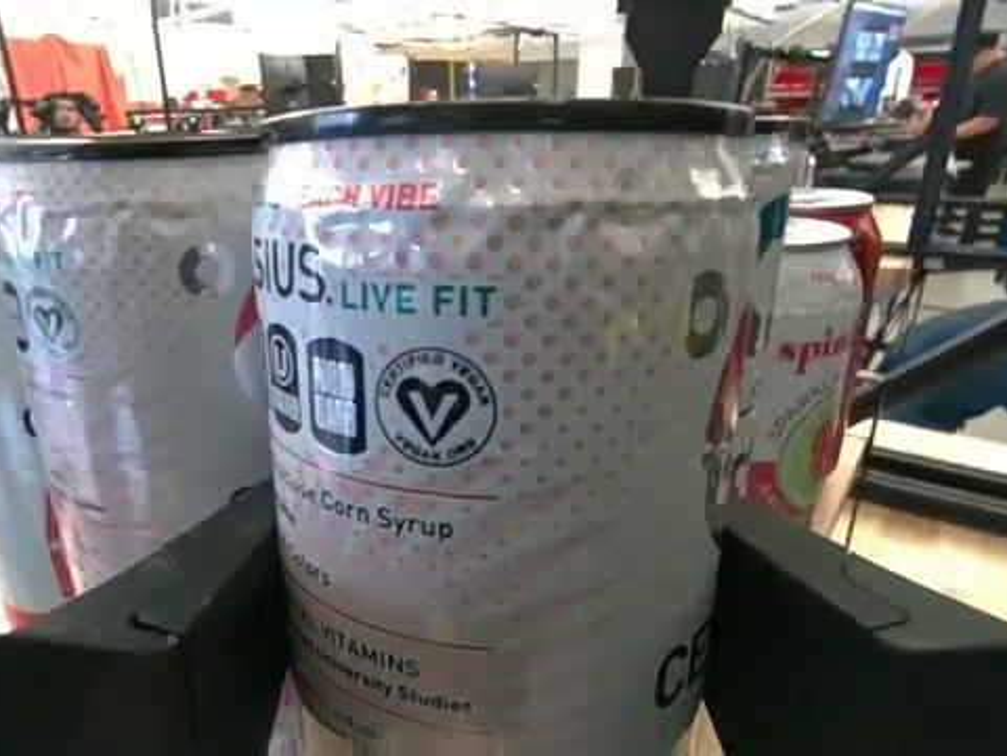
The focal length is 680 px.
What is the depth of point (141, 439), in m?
0.104
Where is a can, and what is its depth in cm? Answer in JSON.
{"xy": [506, 242], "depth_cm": 5.8}
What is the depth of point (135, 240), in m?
0.095
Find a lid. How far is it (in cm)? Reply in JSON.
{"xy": [640, 116], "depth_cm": 5.9}
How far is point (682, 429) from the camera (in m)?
0.068
